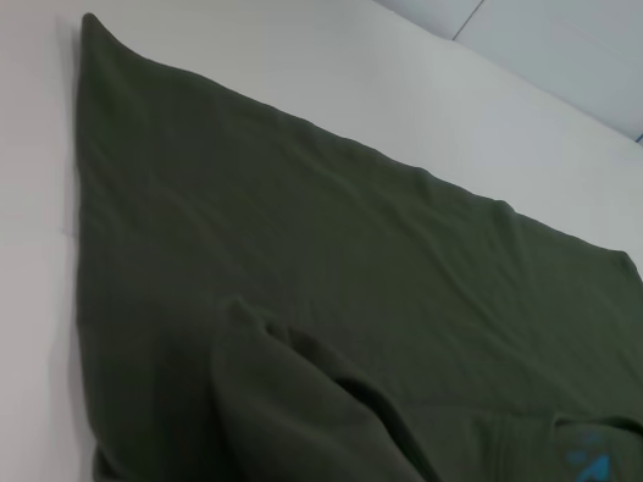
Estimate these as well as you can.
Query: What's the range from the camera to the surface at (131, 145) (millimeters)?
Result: I'd say 377 millimeters.
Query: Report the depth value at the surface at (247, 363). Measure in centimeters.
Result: Roughly 28.5 centimeters.
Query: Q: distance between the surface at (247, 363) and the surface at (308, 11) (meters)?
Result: I'd say 0.483 meters.
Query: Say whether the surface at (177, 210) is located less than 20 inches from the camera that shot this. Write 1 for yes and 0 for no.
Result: 1
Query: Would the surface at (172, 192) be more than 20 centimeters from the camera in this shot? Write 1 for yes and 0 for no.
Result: 1
